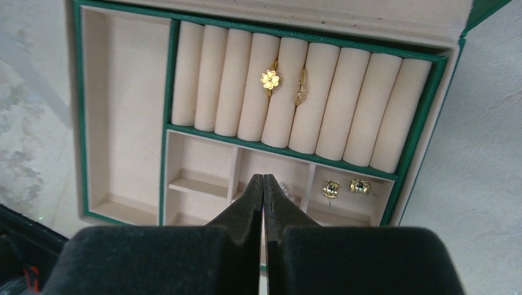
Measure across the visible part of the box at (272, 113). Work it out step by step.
Real size ≈ 22.2 cm
Edge pixels: (79, 113), (438, 113)
Size in pixels = 438 - 79 = 359 px
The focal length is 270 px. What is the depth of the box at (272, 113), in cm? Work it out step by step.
Depth = focal length * real size / size in pixels = 270 * 22.2 / 359 = 16.7 cm
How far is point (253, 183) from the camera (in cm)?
12.7
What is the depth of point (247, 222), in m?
0.081
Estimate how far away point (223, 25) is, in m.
0.148
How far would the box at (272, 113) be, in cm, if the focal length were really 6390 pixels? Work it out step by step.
Depth = focal length * real size / size in pixels = 6390 * 22.2 / 359 = 395.1 cm
